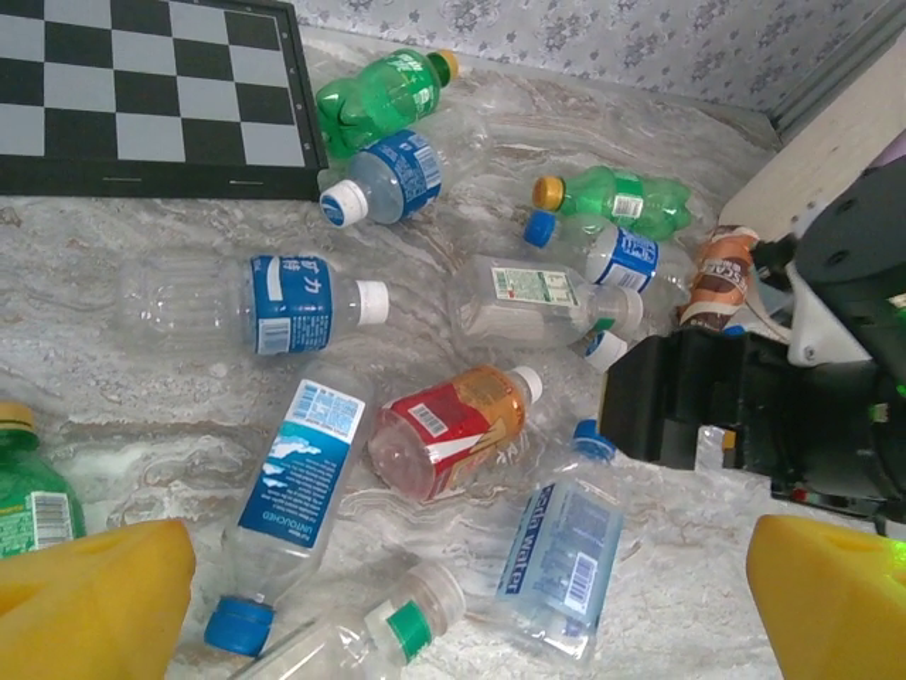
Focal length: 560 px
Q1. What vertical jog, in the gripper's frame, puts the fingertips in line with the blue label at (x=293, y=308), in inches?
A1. Down 2.2 in

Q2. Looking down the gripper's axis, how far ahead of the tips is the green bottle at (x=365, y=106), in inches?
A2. About 16.2 in

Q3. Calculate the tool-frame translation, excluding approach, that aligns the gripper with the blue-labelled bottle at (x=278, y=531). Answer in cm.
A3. Left 9.7 cm, down 14.0 cm

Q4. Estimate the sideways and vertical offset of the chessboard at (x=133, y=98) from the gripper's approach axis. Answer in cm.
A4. Left 23.2 cm, up 5.9 cm

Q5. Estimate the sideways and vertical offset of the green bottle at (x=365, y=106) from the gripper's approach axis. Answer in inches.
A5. Left 3.2 in, up 2.0 in

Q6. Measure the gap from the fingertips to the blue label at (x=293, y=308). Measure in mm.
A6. About 271 mm

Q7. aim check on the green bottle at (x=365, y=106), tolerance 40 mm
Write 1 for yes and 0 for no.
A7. 0

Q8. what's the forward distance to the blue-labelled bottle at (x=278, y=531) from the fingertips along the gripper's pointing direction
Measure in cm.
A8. About 14.5 cm

